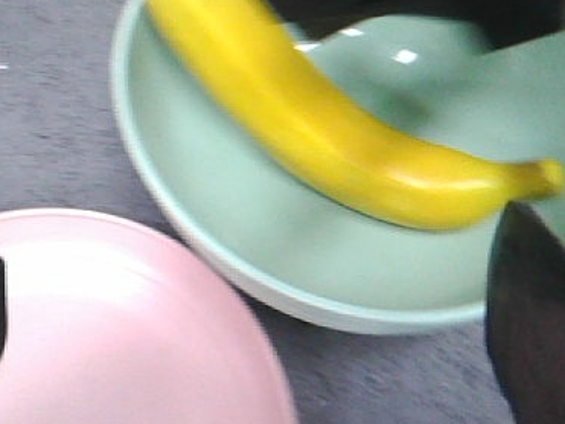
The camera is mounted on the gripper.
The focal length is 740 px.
Input: Can you see whether pixel (75, 128) or pixel (169, 279) is farther from the camera?
Output: pixel (75, 128)
Input: Is it more than 9 inches from the camera to pixel (154, 394)?
Output: yes
Input: So how far is pixel (75, 128) from pixel (169, 279)?
Output: 4.0 inches
Input: What's the distance to pixel (63, 151) from the camera position?
Output: 14.2 inches
Input: distance from camera to pixel (303, 343)?
Output: 12.9 inches
Input: how far apart pixel (63, 151) and pixel (154, 394)
Output: 4.9 inches
Input: Is pixel (236, 281) at a shallower depth than pixel (291, 238)?
Output: yes
Input: Can you measure pixel (303, 343) to pixel (236, 281)?
Output: 3.4 inches
